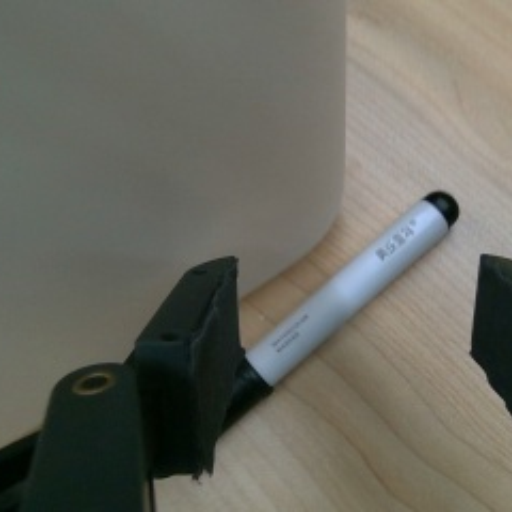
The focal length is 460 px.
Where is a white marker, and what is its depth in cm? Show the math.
Location: (419, 229)
Opposite edges: (320, 290), (347, 321)
Size in the image = √((347 - 320)² + (321 - 290)²) = 41 px
Real size ≈ 1.4 cm
Distance from the camera = focal length · real size / size in the image = 460 · 1.4 / 41 = 15.7 cm
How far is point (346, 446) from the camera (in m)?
0.151
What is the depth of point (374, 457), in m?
0.149
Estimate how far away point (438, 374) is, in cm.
15.6
